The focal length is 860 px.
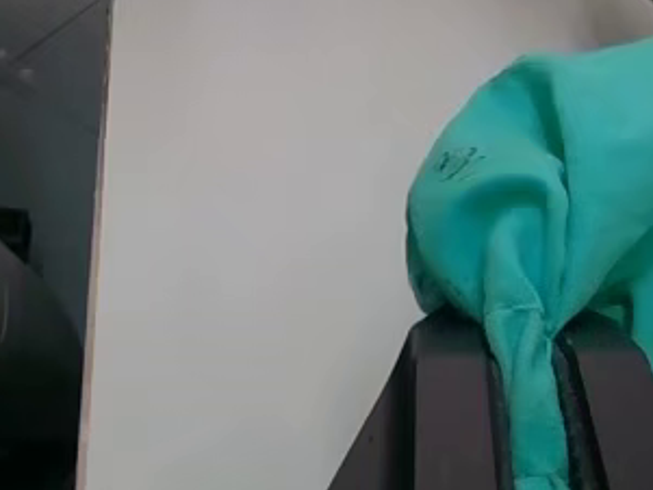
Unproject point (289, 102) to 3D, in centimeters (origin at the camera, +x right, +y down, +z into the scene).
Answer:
(-1.1, -4.5, 27.6)

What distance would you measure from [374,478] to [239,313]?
0.170 meters

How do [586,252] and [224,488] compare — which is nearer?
[586,252]

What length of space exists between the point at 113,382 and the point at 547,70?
150 millimetres

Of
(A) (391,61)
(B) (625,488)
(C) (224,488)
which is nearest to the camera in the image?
(B) (625,488)

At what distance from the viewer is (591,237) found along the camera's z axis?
0.094 m

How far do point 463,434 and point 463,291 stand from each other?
2.1 cm

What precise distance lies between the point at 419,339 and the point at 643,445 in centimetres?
2.3

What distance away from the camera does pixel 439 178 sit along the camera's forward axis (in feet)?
0.304

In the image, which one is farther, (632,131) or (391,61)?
(391,61)

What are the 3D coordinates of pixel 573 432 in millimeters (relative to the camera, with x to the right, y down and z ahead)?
(21, 16, 70)

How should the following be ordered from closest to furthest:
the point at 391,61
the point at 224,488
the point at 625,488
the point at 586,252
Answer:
the point at 625,488 < the point at 586,252 < the point at 224,488 < the point at 391,61

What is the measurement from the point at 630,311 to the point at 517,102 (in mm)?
33

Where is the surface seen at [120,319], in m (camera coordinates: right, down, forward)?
(-0.053, 0.019, 0.227)

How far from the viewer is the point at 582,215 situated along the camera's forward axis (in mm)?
94

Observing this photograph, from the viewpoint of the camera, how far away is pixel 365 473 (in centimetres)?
6.8

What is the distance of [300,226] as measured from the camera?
25.3 centimetres

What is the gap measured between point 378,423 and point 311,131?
0.677 feet

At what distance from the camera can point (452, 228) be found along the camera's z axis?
0.089 metres

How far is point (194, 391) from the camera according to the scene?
0.221m

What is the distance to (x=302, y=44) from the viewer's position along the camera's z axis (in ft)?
0.951

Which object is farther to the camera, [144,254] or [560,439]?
[144,254]

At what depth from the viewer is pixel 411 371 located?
76mm
